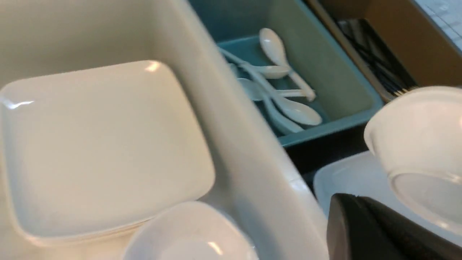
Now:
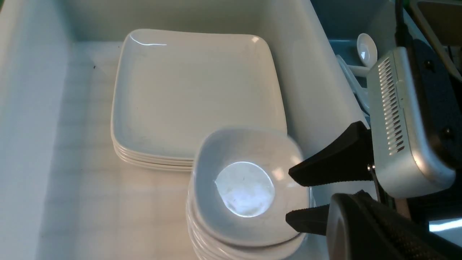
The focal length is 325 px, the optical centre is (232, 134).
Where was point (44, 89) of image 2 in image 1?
out of view
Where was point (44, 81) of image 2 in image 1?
out of view
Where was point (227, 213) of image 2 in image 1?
out of view
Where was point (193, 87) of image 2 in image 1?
[99, 139]
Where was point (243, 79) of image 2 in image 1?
[155, 115]
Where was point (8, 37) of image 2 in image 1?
out of view
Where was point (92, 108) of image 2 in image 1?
out of view
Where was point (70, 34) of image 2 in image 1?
out of view
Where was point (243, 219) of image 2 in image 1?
out of view
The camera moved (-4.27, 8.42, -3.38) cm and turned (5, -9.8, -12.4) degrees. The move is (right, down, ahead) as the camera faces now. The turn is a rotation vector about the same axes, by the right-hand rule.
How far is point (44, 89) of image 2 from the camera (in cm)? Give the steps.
Same point in image 1: out of view, so can't triangulate
Estimated depth ~ 43.5 cm
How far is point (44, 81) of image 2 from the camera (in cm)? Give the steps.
Same point in image 1: out of view, so can't triangulate
Estimated depth ~ 43.7 cm
